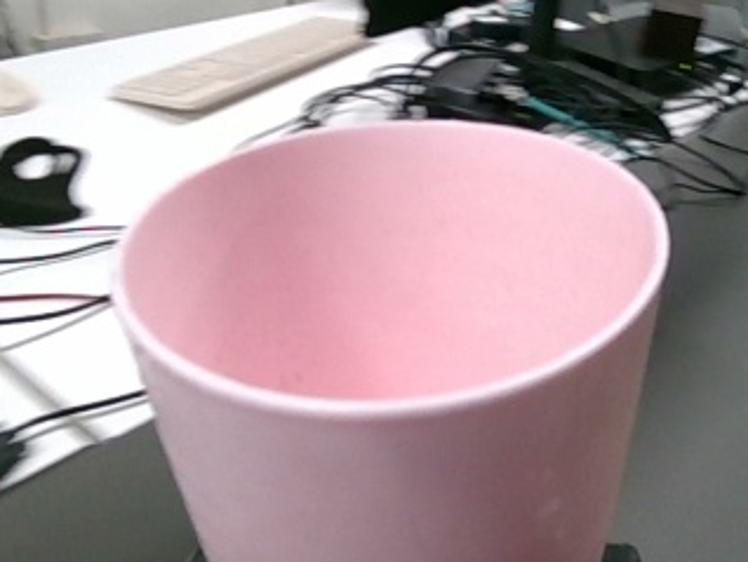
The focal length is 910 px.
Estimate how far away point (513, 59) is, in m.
1.145
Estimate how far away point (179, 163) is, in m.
0.974
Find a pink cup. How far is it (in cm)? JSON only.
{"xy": [386, 320], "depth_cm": 15.8}
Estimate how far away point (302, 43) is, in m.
1.317
